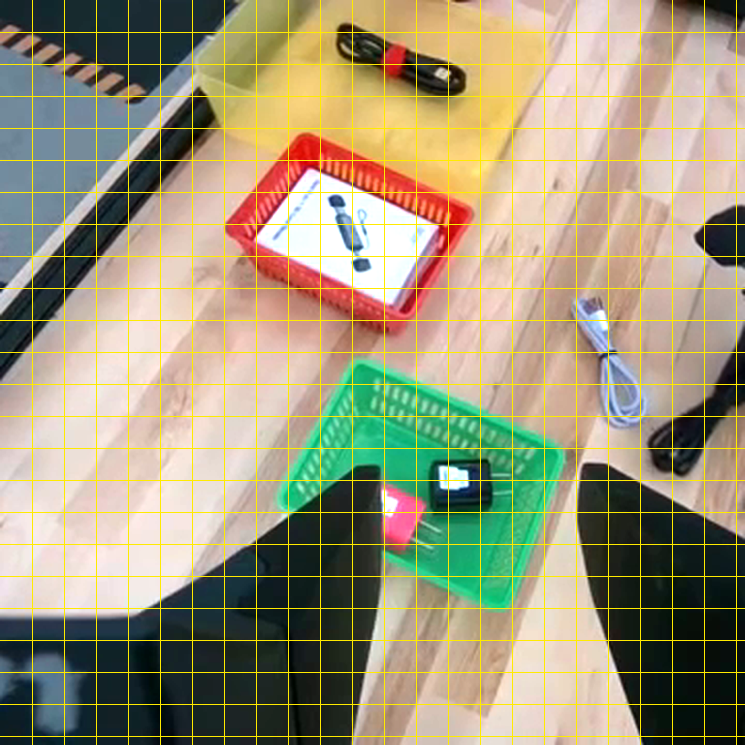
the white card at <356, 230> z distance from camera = 51.1 cm
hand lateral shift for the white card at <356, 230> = Left: 6.5 cm
